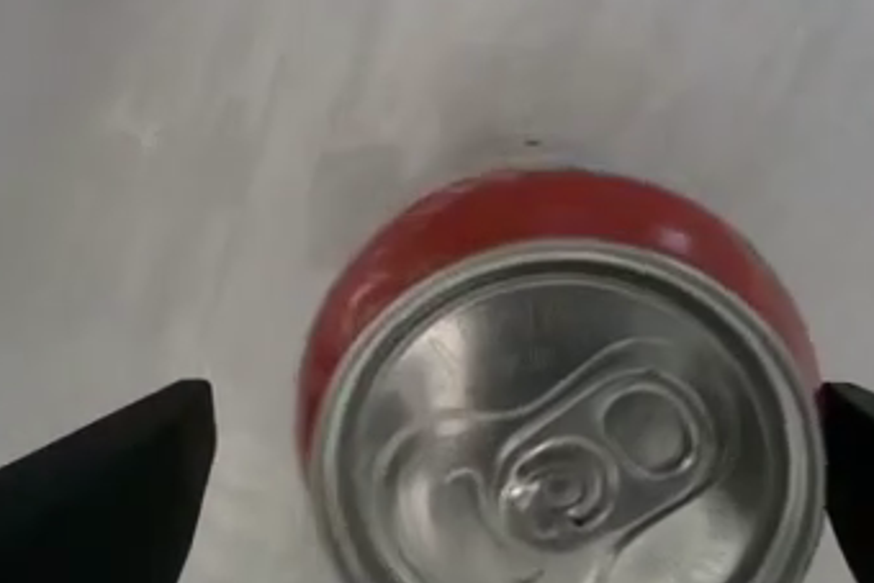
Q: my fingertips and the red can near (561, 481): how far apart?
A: Something like 1.4 centimeters.
